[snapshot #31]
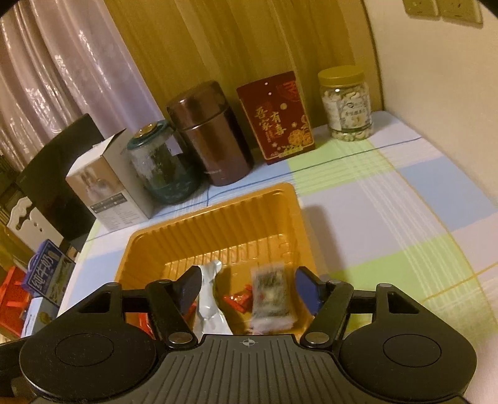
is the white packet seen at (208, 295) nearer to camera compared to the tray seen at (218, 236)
yes

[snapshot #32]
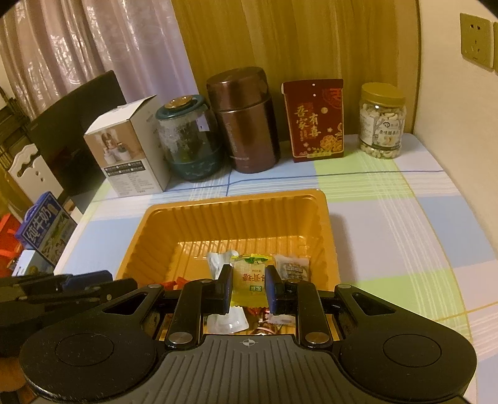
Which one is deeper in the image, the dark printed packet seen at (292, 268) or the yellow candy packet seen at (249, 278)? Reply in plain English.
Depth comparison of the yellow candy packet seen at (249, 278) and the dark printed packet seen at (292, 268): the farther is the dark printed packet.

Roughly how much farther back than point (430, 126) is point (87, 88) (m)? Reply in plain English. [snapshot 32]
How much farther point (87, 88) is than point (430, 126) from the camera: 0.164 m.

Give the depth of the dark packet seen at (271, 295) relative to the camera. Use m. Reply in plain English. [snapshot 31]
The distance between the camera and the dark packet seen at (271, 295) comes out to 0.238 m.

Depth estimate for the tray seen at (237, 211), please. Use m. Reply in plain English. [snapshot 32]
The distance between the lens and the tray seen at (237, 211) is 0.325 m.

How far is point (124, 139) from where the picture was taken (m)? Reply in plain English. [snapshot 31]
Looking through the camera, point (124, 139) is about 0.440 m away.

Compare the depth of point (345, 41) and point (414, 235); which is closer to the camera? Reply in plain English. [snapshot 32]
Between point (345, 41) and point (414, 235), the lens is nearest to point (414, 235).

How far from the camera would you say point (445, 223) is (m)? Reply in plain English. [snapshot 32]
Looking through the camera, point (445, 223) is about 0.281 m away.

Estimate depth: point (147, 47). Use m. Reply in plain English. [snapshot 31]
Looking through the camera, point (147, 47) is about 0.344 m away.

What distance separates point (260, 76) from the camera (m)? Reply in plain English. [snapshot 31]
Seen from the camera, point (260, 76) lies at a depth of 0.419 m.

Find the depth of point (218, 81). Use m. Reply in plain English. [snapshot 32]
The distance between the camera and point (218, 81) comes out to 0.353 m.

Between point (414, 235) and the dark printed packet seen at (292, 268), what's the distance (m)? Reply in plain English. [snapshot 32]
The distance of point (414, 235) from the dark printed packet seen at (292, 268) is about 0.200 m.

